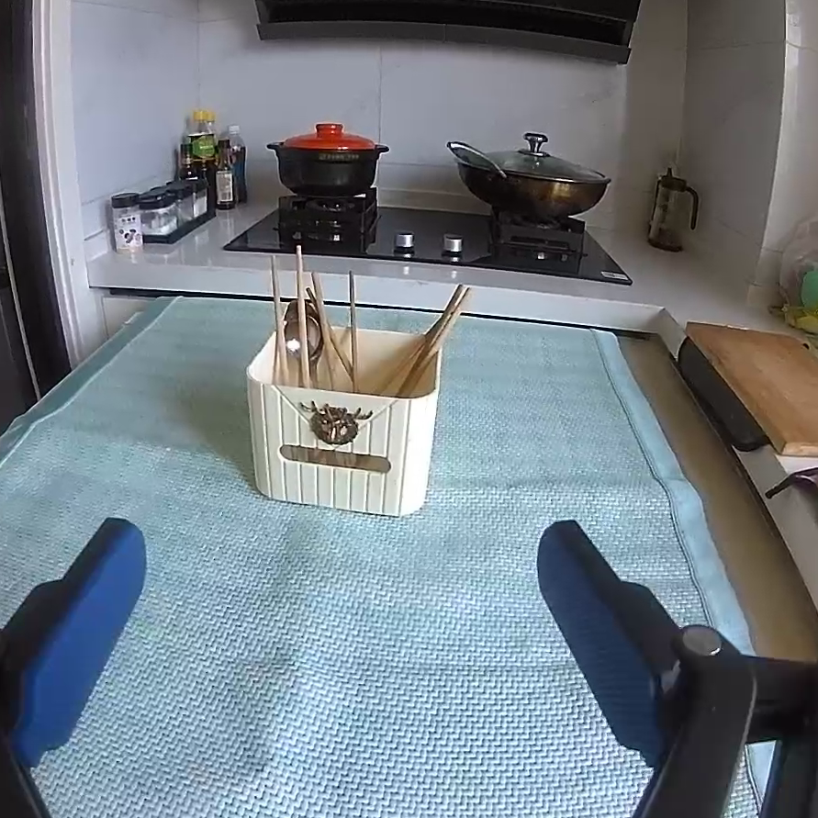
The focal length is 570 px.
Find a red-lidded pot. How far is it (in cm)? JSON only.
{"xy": [325, 162], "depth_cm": 106.3}
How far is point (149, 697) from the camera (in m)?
0.325
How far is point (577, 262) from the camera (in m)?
1.004
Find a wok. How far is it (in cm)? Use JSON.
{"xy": [533, 184], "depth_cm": 94.9}
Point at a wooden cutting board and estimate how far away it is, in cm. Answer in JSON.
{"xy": [789, 390], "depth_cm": 53.2}
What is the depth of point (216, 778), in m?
0.272
